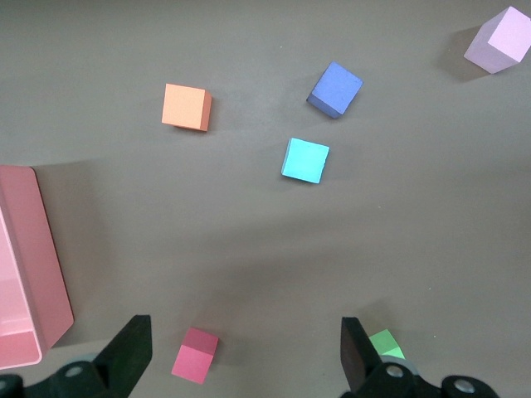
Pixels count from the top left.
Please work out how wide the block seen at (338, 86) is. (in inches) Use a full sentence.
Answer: A gripper closing on the block seen at (338, 86) needs an opening of about 2.3in.
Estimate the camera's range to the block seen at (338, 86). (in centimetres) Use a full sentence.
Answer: The range from the camera to the block seen at (338, 86) is 48.2cm.
